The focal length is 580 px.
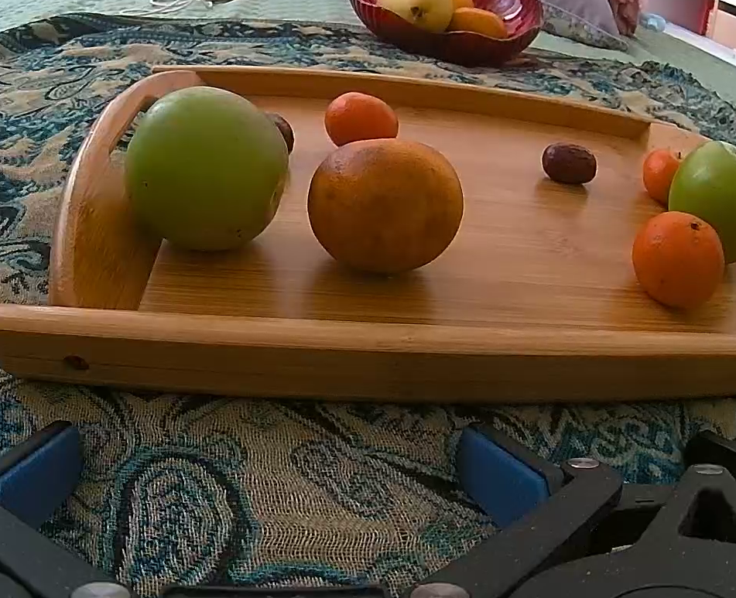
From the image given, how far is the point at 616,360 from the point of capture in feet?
0.53

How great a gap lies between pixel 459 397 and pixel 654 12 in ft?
6.50

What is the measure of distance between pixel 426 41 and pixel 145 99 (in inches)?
13.60

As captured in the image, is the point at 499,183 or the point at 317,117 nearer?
the point at 499,183

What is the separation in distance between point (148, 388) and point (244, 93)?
0.24m

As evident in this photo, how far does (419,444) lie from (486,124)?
25.2cm

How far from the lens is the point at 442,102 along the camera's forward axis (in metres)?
0.36

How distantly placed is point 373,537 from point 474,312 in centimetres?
9.3

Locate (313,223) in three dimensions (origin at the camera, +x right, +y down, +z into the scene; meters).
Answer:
(-0.018, -0.025, 0.188)

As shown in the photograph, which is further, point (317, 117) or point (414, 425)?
point (317, 117)

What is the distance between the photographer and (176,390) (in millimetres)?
154

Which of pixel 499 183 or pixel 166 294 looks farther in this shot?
pixel 499 183

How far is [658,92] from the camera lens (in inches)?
22.68

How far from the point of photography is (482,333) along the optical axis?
0.16 m

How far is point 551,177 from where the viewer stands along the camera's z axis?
29.7cm

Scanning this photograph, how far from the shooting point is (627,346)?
0.16 m

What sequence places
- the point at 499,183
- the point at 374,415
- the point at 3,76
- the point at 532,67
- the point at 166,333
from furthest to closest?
the point at 532,67
the point at 3,76
the point at 499,183
the point at 374,415
the point at 166,333

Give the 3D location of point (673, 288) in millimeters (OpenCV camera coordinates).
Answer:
(123, -3, 208)

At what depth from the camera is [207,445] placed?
144mm

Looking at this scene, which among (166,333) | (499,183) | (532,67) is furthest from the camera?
(532,67)

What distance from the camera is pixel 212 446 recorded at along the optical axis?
14.4 cm

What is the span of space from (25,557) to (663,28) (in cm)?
164.4

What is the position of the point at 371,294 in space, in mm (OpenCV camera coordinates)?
(1, -2, 199)
